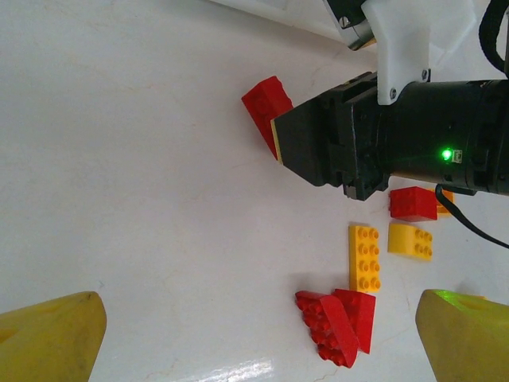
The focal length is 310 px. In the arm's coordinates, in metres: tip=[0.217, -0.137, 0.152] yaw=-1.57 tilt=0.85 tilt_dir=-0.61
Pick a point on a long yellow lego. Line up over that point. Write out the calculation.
Long yellow lego: at (364, 267)
Where the gripper would land: (148, 281)
Error right in the picture ~ 0.197 m
Error up in the picture ~ 0.005 m
Picture right, in the arm's axes = (cos(yaw), sin(yaw)) = (cos(-1.57), sin(-1.57)) = (0.001, -1.000)
Picture up, in the arm's axes = (-sin(yaw), cos(yaw)) = (1.000, 0.001)
Move = error right * picture right + error up * picture up = 0.197 * (0.001, -1.000) + 0.005 * (1.000, 0.001) = (0.005, -0.197) m
New position = tip + move = (0.217, -0.137) + (0.005, -0.197) = (0.222, -0.334) m
Distance to move = sqrt(0.005**2 + (-0.197)**2) = 0.197 m
Lined up before moving (within 0.02 m)? 0.197 >= 0.02, so no
